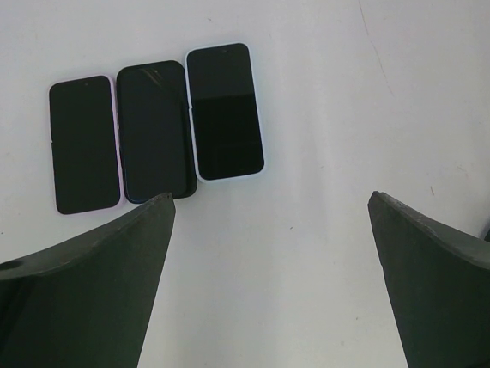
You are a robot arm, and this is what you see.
<question>How long is the phone @ x=226, y=131 from one end to the other? Report lengths in centimeters. Tell me briefly.</question>
<answer>My estimate is 14.7 centimeters.</answer>
<question>In this image, is the phone @ x=226, y=131 narrower than 11 centimeters? Return a boolean.</question>
<answer>true</answer>
<question>Report the depth value at the phone @ x=226, y=131. Report lengths in centimeters. Tell me briefly.</question>
<answer>35.9 centimeters.</answer>
